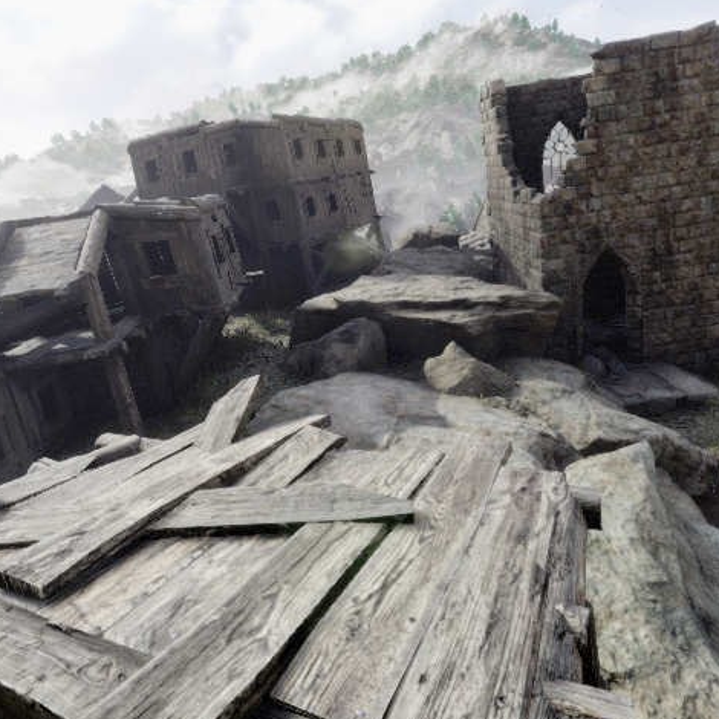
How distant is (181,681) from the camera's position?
6.95 ft

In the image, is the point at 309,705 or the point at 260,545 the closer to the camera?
the point at 309,705

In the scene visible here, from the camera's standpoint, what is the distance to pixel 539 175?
19185mm

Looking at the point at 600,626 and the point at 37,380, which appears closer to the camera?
the point at 600,626

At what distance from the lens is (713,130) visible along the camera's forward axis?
13626mm

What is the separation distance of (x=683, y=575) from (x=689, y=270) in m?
11.8

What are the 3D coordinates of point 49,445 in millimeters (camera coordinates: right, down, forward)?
(-7957, 2165, 12814)

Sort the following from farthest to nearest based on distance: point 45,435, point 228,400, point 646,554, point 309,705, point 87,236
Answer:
1. point 45,435
2. point 87,236
3. point 646,554
4. point 228,400
5. point 309,705

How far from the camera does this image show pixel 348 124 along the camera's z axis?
26.8m

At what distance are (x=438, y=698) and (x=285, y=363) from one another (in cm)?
1380

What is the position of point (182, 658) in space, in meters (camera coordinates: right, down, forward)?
(-0.76, 1.28, 2.25)

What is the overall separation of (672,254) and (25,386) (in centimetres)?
1850

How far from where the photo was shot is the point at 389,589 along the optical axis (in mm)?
2718

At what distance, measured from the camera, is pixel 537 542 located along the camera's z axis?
311 centimetres

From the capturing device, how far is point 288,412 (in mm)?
11380

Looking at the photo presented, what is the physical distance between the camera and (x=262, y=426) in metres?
11.8

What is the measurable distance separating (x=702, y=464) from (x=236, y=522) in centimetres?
1096

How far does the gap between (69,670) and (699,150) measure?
17747 millimetres

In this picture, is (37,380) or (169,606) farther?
(37,380)

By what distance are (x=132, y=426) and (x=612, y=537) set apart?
10.4m

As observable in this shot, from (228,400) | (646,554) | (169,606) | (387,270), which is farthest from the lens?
(387,270)

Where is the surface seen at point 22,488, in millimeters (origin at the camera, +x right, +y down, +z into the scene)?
(-2919, 1098, 4352)

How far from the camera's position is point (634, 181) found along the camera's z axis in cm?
1412
